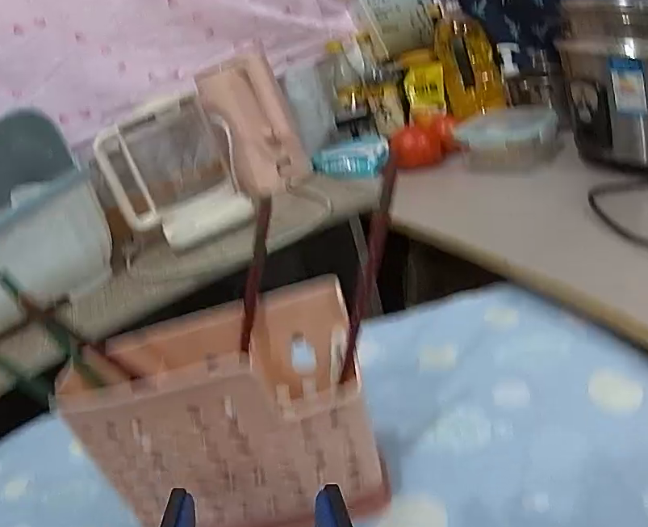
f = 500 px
Input: What's the camera's distance to the spot at [521, 188], in millimeters?
Output: 672 millimetres or so.
Input: Length of the straight line joining the spot at [552, 465] and the spot at [521, 188], in millimeters?
Output: Approximately 461 millimetres.
Input: I want to know how far the spot at [186, 356] is from the spot at [99, 262]. Report lengths in millimeters.
Output: Estimated: 464 millimetres.
Input: Could you figure out which of the spot at [445, 138] and the spot at [549, 419] is farther away?
Output: That's the spot at [445, 138].
